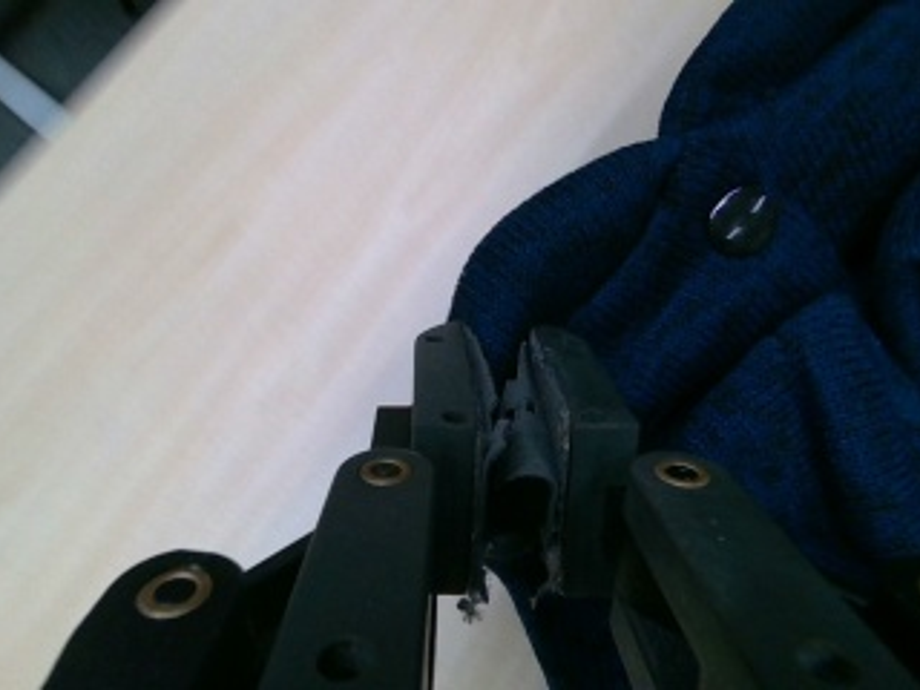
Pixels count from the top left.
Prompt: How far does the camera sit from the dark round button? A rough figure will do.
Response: Approximately 4 inches.

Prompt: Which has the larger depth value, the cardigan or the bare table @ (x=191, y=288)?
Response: The bare table.

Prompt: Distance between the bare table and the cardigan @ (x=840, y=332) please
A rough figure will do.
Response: Approximately 8 inches.

